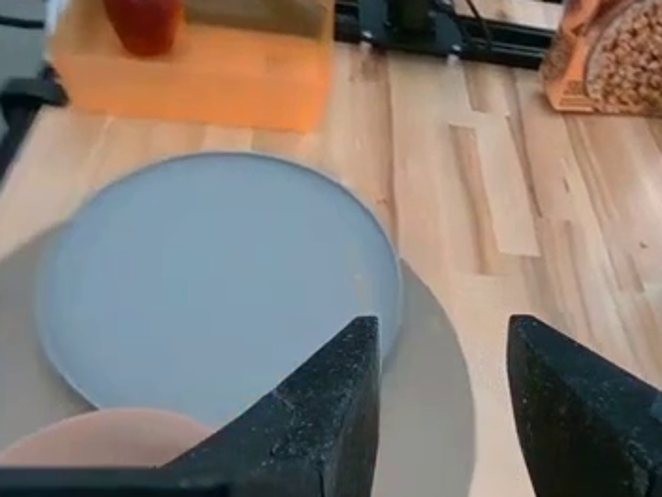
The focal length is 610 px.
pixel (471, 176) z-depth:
60.4 cm
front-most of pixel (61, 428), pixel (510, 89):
pixel (61, 428)
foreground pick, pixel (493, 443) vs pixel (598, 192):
pixel (493, 443)
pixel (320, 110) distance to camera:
59.9 cm
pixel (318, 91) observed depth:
58.0 cm
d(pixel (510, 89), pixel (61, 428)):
58.6 cm
